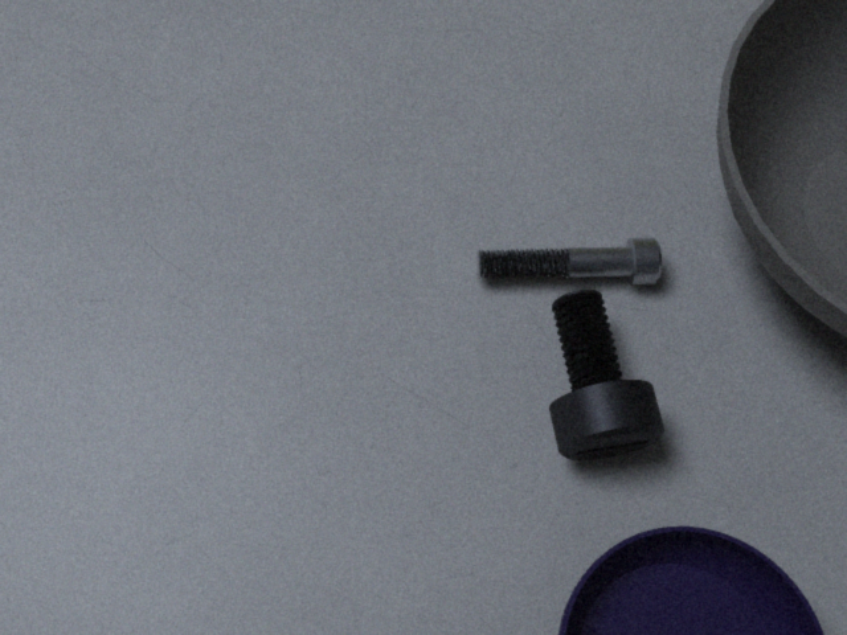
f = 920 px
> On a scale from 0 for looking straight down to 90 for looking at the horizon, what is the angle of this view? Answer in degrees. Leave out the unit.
22
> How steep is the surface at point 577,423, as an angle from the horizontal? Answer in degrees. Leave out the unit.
45
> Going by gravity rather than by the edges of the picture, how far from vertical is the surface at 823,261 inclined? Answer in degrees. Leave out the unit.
80
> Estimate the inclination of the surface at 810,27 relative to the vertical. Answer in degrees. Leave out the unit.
26
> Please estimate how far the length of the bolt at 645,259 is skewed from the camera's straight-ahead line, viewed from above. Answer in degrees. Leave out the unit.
88
